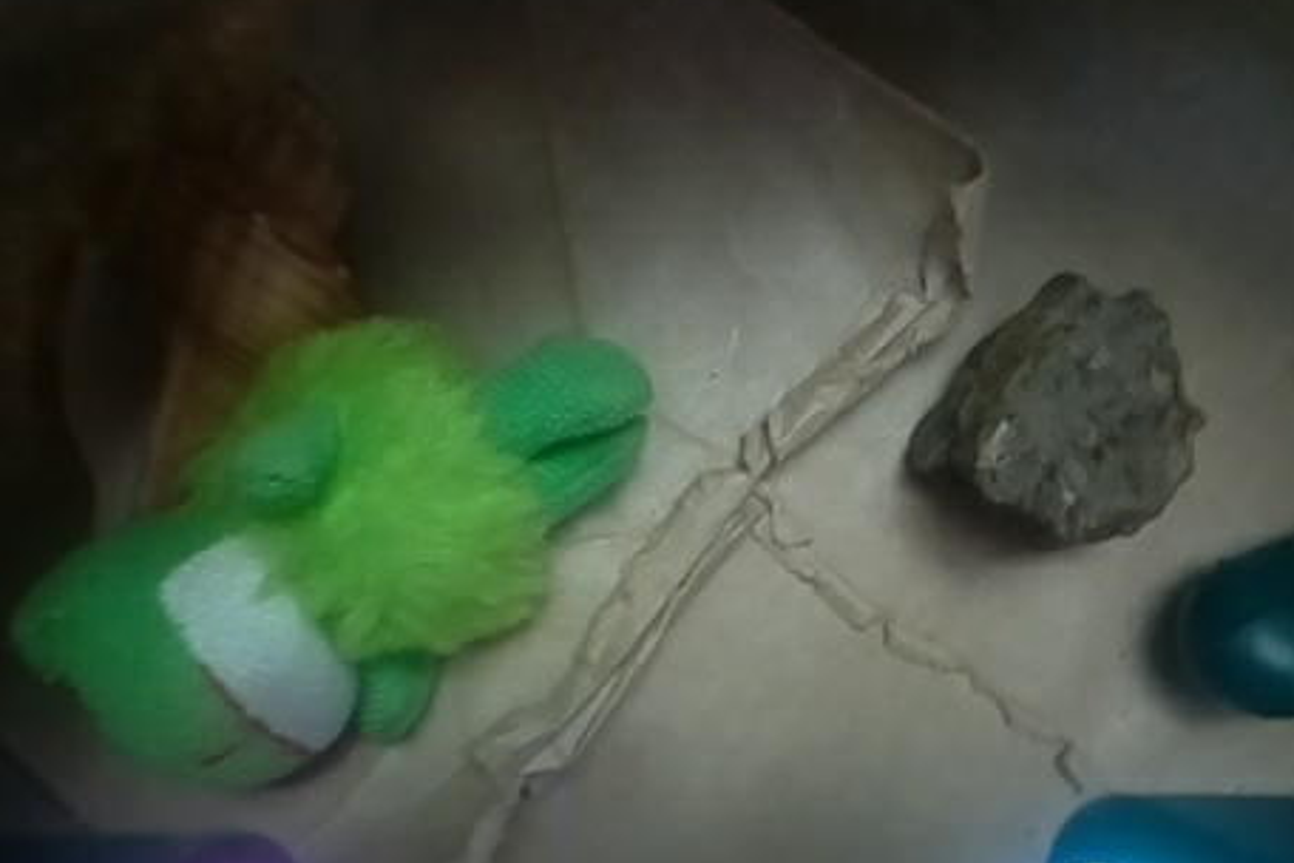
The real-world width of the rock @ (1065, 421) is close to 3.2 cm.
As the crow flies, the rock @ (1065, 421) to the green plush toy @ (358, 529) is 8.5 cm.
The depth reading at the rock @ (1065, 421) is 11.3 cm.
